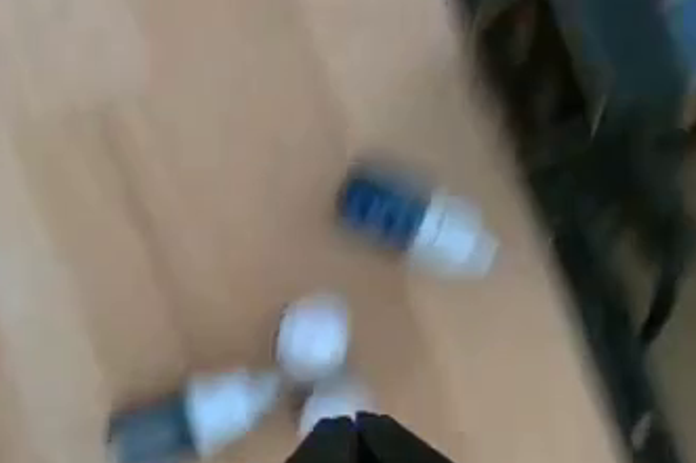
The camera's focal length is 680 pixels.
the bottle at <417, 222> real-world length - 4.7 centimeters
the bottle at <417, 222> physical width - 1.8 centimeters
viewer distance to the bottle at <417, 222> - 18.6 centimeters
